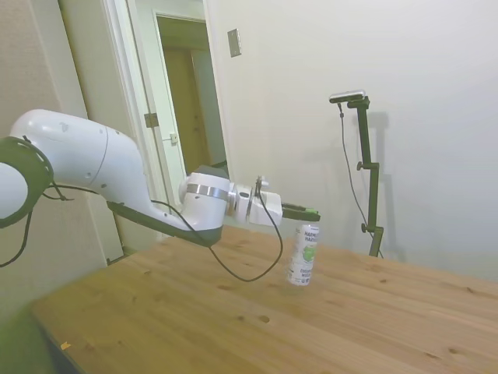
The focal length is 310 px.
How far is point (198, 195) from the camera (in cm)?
65.8
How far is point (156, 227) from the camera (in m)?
0.589
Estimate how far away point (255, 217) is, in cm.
69.6
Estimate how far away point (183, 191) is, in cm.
74.4
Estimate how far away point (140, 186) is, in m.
0.544
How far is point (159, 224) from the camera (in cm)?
58.6
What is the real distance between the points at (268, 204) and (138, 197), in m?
0.309
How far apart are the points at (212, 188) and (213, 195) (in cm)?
1.4
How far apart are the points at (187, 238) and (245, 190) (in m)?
0.191
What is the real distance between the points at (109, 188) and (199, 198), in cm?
19.2
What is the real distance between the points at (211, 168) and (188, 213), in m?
0.111
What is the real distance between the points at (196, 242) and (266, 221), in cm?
16.1
